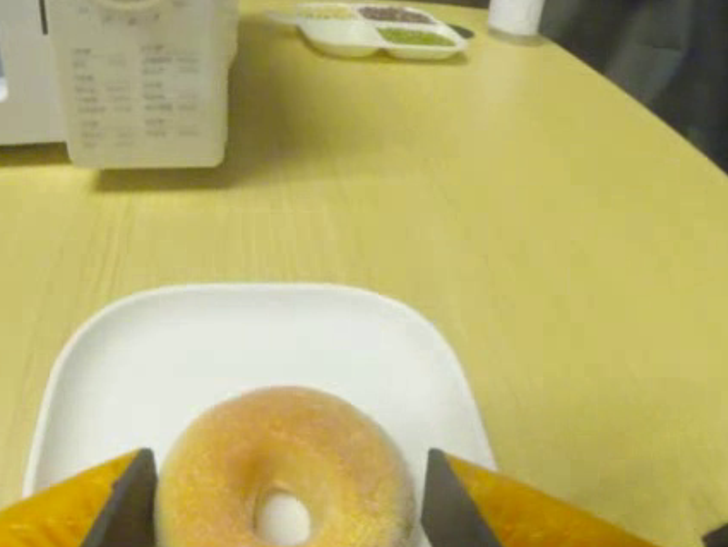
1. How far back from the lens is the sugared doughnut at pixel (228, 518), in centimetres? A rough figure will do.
13 centimetres.
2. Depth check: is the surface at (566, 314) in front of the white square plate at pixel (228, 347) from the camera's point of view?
No.
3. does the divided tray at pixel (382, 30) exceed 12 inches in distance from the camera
Yes.
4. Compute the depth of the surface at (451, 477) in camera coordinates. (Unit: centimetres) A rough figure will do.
14 centimetres.
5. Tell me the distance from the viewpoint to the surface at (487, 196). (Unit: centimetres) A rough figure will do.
31 centimetres.
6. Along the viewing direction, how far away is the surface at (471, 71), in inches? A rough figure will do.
18 inches.
